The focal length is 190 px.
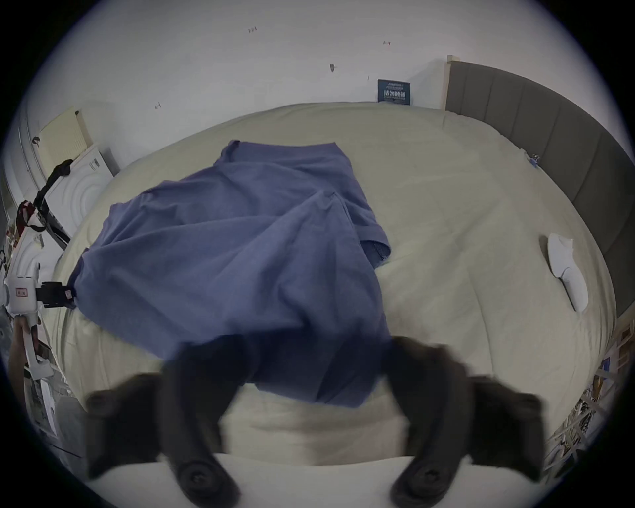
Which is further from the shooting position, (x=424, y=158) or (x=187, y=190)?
(x=187, y=190)

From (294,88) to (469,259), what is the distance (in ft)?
3.243

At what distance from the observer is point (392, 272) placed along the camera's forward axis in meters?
0.156

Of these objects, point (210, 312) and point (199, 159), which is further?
point (199, 159)

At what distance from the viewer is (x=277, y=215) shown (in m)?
0.242

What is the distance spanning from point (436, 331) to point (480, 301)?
0.058 m

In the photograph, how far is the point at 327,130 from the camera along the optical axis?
368mm

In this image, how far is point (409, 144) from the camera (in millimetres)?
297

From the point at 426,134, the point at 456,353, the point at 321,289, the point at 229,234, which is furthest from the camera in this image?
the point at 426,134

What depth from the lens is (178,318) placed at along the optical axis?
0.600 ft

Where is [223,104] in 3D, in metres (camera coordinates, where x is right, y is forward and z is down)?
(-0.486, 0.681, -0.768)

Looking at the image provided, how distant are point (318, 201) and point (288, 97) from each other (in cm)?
84.9

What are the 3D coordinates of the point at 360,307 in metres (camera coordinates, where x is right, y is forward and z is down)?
(0.039, 0.164, 0.048)

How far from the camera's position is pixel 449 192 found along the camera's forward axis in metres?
0.207

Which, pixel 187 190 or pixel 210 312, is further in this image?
pixel 187 190

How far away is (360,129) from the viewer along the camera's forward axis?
35.6cm

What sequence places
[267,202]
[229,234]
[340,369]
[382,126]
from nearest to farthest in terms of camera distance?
[340,369] → [229,234] → [267,202] → [382,126]

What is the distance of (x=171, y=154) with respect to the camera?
503mm

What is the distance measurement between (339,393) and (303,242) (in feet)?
0.523

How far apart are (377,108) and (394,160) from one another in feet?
1.452

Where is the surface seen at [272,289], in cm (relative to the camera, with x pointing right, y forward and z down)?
(-4.7, 18.9, 3.7)

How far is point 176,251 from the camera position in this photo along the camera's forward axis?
22.5 cm

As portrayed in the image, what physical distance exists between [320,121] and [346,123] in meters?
0.075
